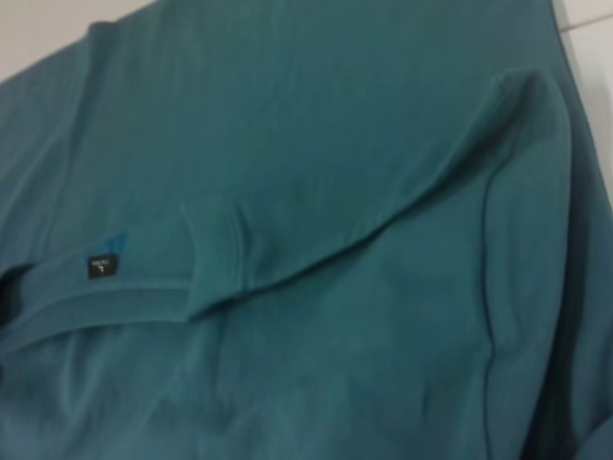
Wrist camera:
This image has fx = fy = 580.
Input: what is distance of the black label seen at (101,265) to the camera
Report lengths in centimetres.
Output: The black label seen at (101,265) sits about 37.2 centimetres away.
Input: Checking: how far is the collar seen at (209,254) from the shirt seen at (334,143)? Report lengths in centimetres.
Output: 9.4 centimetres
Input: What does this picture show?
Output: It shows a close-up of a teal garment, apparently a shirt, with a collar-like band and a small black tag, lying on a pale surface.
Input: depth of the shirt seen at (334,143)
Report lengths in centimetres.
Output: Around 32.5 centimetres.
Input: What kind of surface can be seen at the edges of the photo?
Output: A pale, off-white surface that looks like tile can be seen at the edges.
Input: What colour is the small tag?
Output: The small tag is black.
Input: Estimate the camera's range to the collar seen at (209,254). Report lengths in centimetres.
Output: That's 33.1 centimetres.
